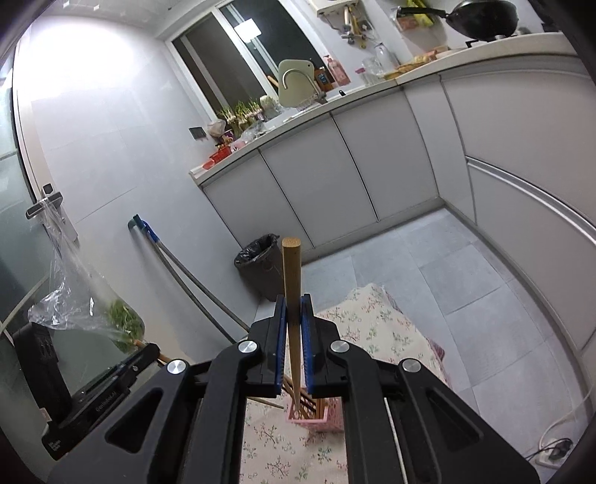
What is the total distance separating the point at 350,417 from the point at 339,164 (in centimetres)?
115.1

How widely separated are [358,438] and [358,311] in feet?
1.816

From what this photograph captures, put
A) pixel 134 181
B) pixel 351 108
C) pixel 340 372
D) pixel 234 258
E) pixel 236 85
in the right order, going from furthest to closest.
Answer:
pixel 236 85 > pixel 234 258 > pixel 351 108 > pixel 134 181 > pixel 340 372

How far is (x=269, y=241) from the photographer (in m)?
1.258

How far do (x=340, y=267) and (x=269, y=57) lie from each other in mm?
1654

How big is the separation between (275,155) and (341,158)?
328mm

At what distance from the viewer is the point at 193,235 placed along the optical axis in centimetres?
101.6

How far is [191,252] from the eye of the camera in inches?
37.99

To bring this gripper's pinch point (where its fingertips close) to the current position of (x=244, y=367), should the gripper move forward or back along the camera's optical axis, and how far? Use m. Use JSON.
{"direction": "back", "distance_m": 0.061}

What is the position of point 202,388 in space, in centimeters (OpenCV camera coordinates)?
(-3.1, 4.8, 6.2)

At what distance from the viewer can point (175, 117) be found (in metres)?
1.156

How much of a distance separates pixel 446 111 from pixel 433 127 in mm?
183

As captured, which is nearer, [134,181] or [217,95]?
[134,181]

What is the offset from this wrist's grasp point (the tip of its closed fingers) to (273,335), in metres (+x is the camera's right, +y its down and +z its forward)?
(-0.009, -0.001, -0.043)

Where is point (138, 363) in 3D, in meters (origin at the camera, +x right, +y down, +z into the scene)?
(-0.151, 0.113, 0.162)

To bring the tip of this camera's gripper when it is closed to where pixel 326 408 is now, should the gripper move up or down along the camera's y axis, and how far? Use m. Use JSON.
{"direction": "down", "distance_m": 0.225}

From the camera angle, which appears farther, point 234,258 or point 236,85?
point 236,85

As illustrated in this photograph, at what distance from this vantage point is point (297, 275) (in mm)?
99

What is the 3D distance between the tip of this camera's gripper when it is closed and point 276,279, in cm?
106.9

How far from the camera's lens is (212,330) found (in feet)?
2.919

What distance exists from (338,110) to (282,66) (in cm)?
55.2

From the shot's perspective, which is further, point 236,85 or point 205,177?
point 236,85

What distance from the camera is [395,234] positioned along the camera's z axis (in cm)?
120.1

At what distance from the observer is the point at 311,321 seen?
3.67 inches

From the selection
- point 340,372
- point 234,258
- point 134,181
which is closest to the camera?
point 340,372

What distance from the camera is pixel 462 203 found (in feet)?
2.771

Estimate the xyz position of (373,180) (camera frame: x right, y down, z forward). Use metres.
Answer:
(0.412, -0.338, 1.110)
